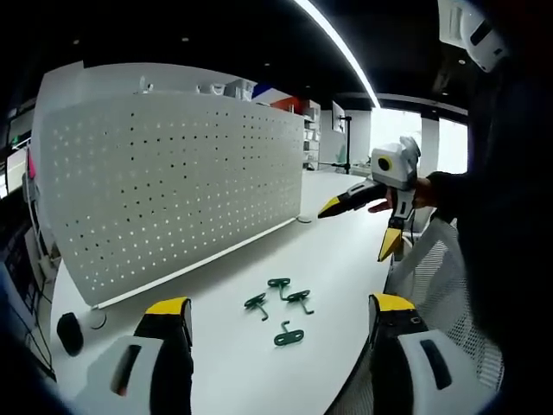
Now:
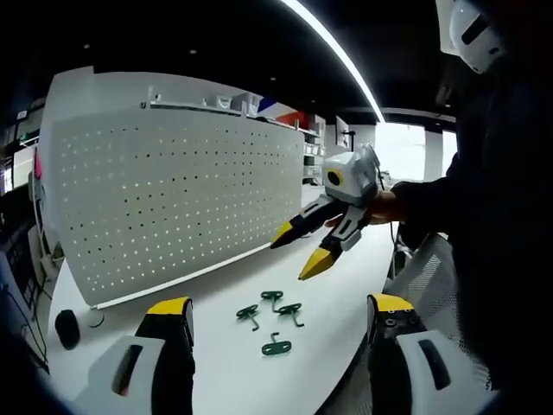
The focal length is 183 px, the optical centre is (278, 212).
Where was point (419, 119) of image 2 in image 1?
[415, 106]
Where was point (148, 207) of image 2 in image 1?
[146, 196]
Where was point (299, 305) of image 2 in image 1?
[307, 292]
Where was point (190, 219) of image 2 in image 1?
[190, 206]
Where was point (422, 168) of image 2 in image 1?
hidden
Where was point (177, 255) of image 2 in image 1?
[178, 245]
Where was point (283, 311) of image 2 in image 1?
[292, 299]
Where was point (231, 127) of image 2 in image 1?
[230, 111]
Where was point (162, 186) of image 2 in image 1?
[161, 173]
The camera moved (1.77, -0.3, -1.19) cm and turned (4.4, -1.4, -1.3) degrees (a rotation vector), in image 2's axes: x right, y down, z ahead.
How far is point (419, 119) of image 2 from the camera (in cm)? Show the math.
Same point in image 1: (415, 106)
Lens distortion: too large to triangulate
Depth by eye ≈ 380.7 cm
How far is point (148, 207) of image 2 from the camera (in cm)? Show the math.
Same point in image 1: (146, 196)
Lens distortion: too large to triangulate
Depth by eye ≈ 28.0 cm
